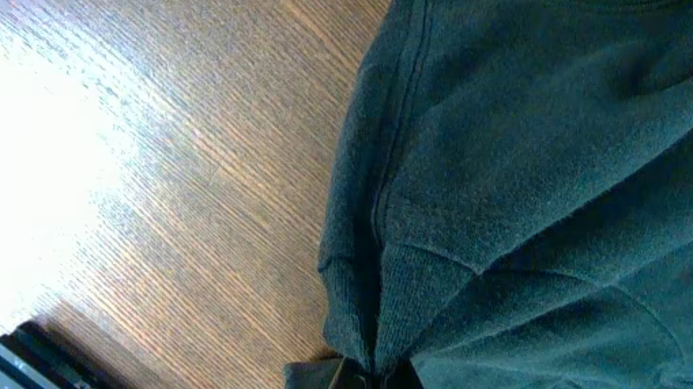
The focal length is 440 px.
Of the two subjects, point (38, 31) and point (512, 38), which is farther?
point (38, 31)

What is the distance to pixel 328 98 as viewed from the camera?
214 millimetres

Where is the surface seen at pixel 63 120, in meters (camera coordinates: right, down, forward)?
(-0.139, -0.036, 0.229)

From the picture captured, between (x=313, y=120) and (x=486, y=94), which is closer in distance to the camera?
(x=486, y=94)

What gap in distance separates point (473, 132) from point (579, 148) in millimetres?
45

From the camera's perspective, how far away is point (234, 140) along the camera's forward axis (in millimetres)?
222

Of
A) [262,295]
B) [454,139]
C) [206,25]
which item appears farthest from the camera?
[262,295]

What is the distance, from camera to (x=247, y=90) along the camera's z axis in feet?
0.713

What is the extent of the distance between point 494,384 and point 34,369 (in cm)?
24.1

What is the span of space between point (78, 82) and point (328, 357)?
0.612 ft

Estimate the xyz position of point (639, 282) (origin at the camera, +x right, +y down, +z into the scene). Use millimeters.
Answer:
(146, 44, 207)

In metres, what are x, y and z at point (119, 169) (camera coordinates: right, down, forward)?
(-0.113, -0.012, 0.231)

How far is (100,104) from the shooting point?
0.741 feet

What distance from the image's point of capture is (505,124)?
7.51 inches

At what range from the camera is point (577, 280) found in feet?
0.629

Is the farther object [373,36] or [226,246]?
[226,246]

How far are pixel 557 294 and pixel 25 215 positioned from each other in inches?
10.58

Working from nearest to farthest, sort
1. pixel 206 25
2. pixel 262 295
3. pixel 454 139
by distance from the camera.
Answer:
pixel 454 139, pixel 206 25, pixel 262 295

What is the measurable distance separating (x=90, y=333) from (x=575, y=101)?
0.275m

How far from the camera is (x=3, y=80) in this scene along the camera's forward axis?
0.750ft

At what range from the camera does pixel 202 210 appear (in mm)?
231

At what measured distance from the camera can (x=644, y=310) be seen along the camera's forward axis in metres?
0.210

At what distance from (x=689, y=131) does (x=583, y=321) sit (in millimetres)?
104
